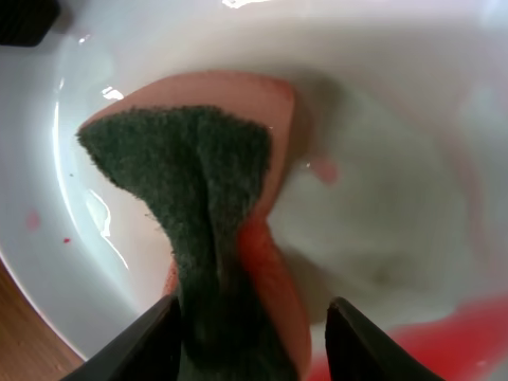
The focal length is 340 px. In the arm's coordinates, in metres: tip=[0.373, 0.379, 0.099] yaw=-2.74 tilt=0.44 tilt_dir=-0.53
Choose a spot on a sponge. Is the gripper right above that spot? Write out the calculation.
Sponge: pixel (202, 191)
Going straight down, the gripper lands at: (251, 315)
Gap right in the picture ≈ -0.007 m
Gap up in the picture ≈ 0.035 m
Picture right, in the arm's axes = (cos(yaw), sin(yaw)) = (cos(-2.74), sin(-2.74)) = (-0.920, -0.391)
Picture up, in the arm's axes = (-sin(yaw), cos(yaw)) = (0.391, -0.920)
Move = gap right · picture right + gap up · picture up = -0.007 · (-0.920, -0.391) + 0.035 · (0.391, -0.920) = (0.020, -0.029) m
Target = tip + move = (0.373, 0.379) + (0.020, -0.029) = (0.393, 0.350) m
Distance to move = √(0.020² + (-0.029)²) = 0.035 m
Lined up (within 0.02 m)? 0.035 ≥ 0.02, so no
